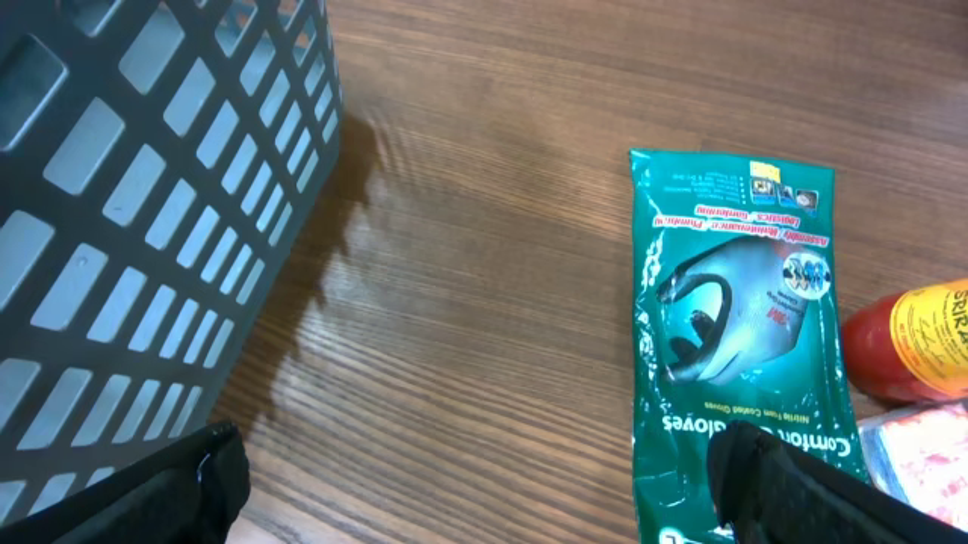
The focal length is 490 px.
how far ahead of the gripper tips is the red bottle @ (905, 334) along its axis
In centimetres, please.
15.1

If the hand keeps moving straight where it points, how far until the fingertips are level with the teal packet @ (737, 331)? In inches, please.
7.1

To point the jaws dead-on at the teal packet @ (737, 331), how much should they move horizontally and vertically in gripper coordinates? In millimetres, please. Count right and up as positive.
153, -90

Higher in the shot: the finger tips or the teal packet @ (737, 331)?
the teal packet @ (737, 331)

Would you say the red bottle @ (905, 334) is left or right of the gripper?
right

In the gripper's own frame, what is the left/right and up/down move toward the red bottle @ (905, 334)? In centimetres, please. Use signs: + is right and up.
22.7, -7.2

